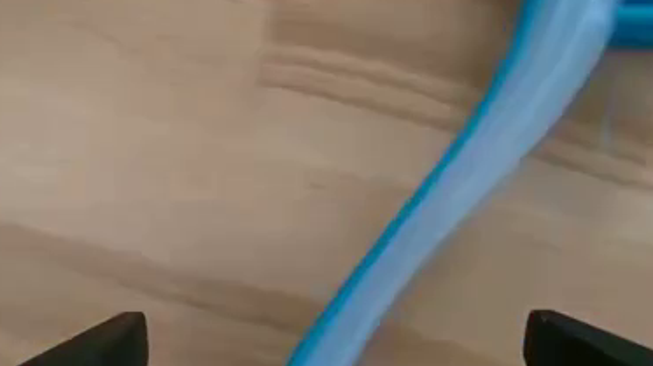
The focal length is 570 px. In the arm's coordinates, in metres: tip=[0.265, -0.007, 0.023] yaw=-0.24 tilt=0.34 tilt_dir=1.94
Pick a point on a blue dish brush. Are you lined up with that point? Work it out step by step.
Blue dish brush: at (422, 253)
Going straight down, the gripper lands at: (357, 304)
Offset right in the image ≈ 0.015 m
Offset up in the image ≈ 0.012 m
Image right, in the arm's axes = (cos(yaw), sin(yaw)) = (cos(-0.24), sin(-0.24)) = (0.971, -0.238)
Image up, in the arm's axes = (-sin(yaw), cos(yaw)) = (0.238, 0.971)
Move = offset right * image right + offset up * image up = 0.015 * (0.971, -0.238) + 0.012 * (0.238, 0.971) = (0.017, 0.008) m
Goal = tip + move = (0.265, -0.007) + (0.017, 0.008) = (0.282, 0.001) m
Length of the move = sqrt(0.017^2 + 0.008^2) = 0.019 m
Lined up (within 0.02 m)? 0.019 < 0.02, so yes
